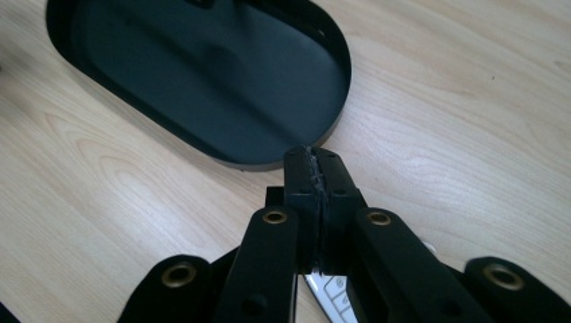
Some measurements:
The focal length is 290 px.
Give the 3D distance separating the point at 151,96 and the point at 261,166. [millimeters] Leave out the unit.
129
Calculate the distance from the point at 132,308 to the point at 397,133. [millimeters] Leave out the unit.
233
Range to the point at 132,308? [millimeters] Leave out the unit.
50
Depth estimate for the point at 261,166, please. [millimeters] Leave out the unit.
228
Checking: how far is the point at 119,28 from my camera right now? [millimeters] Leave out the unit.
287
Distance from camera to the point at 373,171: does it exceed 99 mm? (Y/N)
Y
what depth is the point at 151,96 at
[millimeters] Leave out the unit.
268
